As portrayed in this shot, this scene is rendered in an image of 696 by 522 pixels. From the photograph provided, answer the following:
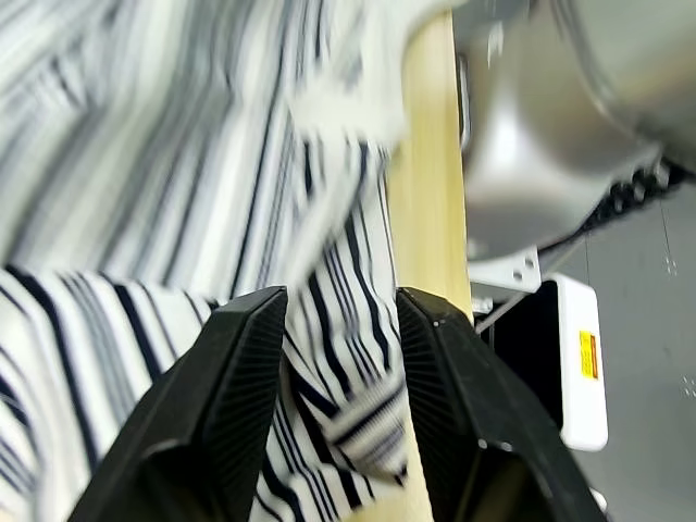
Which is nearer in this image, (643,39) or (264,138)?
(643,39)

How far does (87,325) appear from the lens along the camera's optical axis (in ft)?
0.329

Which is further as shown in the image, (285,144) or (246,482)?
(285,144)

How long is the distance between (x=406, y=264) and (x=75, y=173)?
12.6cm

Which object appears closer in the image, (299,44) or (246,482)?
(246,482)

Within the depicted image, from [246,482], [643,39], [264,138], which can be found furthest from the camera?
[264,138]

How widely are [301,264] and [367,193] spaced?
4.5 centimetres

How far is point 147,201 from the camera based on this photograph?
0.122m

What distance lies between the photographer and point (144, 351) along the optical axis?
0.104 m

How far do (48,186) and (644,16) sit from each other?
201 millimetres

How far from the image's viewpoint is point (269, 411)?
0.081 m

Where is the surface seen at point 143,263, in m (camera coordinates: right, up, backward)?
(-0.073, 0.005, -0.115)

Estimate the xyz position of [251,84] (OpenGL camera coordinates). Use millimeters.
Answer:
(-47, 90, -153)

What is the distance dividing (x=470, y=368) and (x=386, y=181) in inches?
4.29

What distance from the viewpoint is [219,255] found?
4.94 inches

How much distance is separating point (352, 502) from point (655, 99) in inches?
6.83

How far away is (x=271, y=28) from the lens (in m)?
0.162

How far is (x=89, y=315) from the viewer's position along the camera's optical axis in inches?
4.00

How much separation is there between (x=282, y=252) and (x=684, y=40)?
149mm

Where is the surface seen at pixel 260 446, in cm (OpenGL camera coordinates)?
(-2.1, -3.8, -7.5)

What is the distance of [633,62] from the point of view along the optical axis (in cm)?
11.0

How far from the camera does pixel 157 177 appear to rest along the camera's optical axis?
126 millimetres

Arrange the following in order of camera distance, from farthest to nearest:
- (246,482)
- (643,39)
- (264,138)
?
(264,138)
(643,39)
(246,482)
